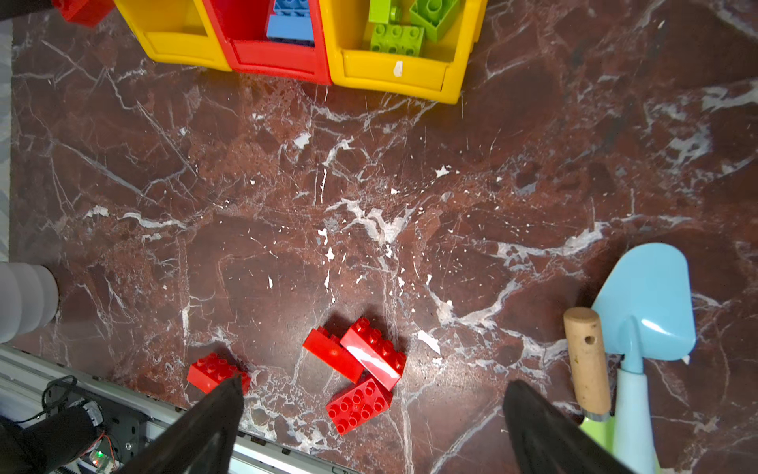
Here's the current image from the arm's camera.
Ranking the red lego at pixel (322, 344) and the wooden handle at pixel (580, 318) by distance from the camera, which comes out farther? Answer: The red lego
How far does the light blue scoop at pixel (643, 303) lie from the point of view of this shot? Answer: 21.1cm
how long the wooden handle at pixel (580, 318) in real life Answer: 8.2cm
